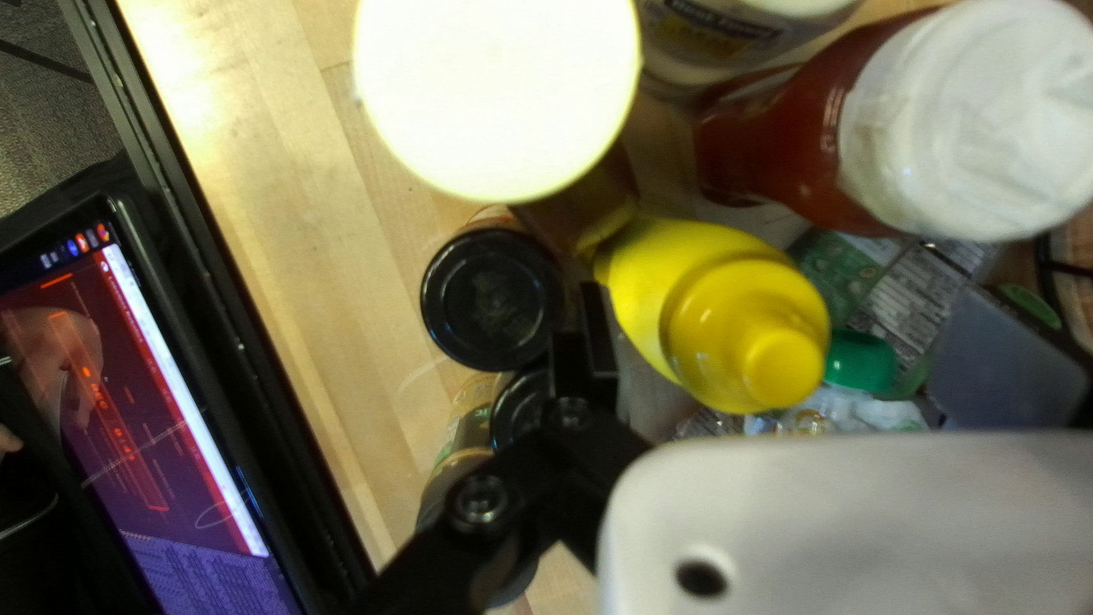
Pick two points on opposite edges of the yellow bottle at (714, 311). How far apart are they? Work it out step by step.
Physical span ≈ 4.5 cm
Edge pixels: (652, 365), (783, 253)
Span in the image = √((783 - 652)² + (365 - 253)²) = 172 px
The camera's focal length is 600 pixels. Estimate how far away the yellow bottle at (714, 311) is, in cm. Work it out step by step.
Distance from the camera = focal length · physical span / span in the image = 600 · 4.5 / 172 = 15.7 cm
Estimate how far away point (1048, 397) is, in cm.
12.0
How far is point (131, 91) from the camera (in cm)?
26.5
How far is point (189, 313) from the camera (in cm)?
27.5
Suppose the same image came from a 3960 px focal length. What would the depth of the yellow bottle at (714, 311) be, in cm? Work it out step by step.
Distance from the camera = focal length · physical span / span in the image = 3960 · 4.5 / 172 = 103.6 cm
